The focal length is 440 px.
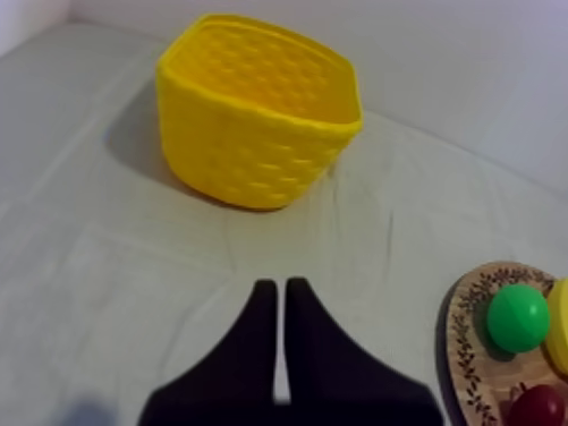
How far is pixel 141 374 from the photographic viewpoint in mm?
280

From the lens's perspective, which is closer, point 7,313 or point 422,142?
point 7,313

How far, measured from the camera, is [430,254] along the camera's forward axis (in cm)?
47.2

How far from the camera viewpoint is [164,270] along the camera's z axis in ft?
1.174

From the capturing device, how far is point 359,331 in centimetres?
36.5

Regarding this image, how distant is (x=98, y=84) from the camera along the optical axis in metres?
0.555

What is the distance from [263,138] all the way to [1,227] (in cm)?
25.0

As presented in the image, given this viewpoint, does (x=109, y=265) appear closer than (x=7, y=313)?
No

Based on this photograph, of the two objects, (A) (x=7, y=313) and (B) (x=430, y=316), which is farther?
(B) (x=430, y=316)

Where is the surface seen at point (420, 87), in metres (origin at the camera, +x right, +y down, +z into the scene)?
(0.229, -0.211, 0.693)

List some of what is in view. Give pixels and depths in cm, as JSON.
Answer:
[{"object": "pear", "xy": [518, 318], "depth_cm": 36.5}, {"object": "basket", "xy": [257, 112], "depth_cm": 35.0}]

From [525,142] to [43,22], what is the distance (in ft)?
2.927

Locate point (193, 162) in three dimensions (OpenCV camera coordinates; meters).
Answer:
(-0.085, -0.048, 0.407)

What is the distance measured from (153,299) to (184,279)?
35 mm

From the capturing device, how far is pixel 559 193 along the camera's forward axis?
0.745 meters

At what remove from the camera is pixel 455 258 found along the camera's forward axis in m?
0.478

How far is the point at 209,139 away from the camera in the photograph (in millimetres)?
379

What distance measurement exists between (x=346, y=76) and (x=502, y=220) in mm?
311
